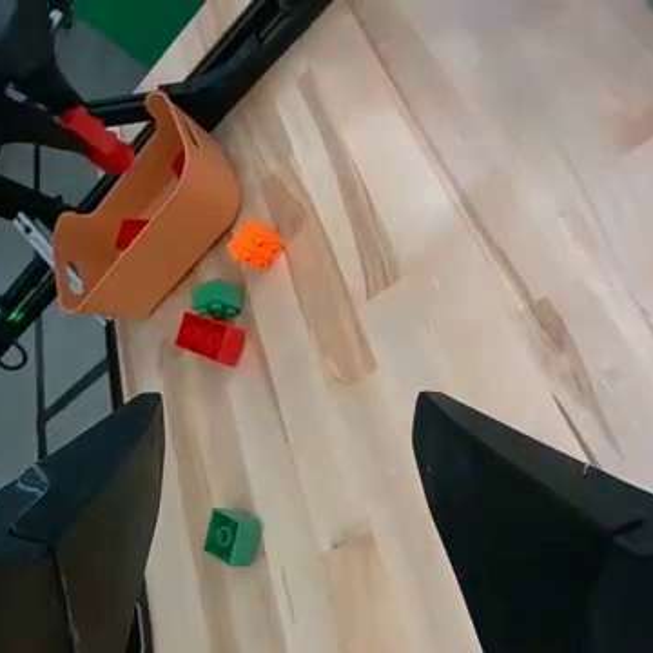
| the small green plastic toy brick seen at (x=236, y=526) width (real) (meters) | 0.04 |
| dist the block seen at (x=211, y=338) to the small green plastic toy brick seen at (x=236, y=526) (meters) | 0.15 |
